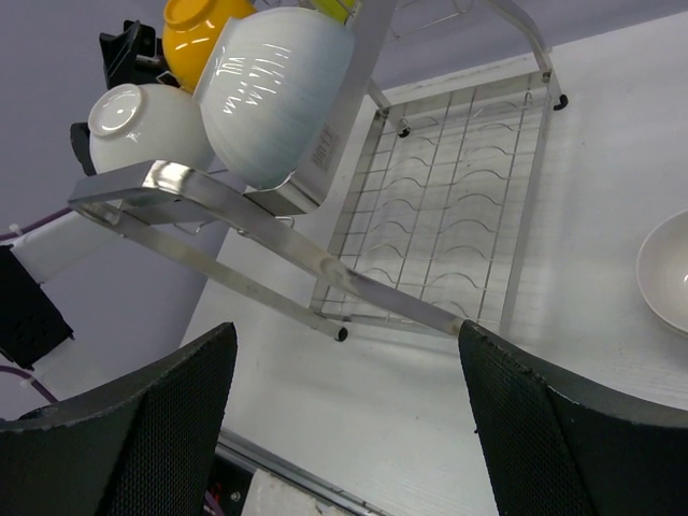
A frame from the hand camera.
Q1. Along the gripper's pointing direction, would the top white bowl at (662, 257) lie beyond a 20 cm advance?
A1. no

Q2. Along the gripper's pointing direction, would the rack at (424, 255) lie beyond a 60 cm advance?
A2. no

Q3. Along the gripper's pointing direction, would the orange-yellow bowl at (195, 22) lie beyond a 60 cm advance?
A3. no

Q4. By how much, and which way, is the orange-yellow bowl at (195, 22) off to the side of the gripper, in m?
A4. 0.142 m to the left

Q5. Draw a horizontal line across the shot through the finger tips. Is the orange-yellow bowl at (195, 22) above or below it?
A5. above

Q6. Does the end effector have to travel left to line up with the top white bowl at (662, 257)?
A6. no

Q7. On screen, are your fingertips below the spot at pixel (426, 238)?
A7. yes

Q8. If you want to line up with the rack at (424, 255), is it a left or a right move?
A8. right

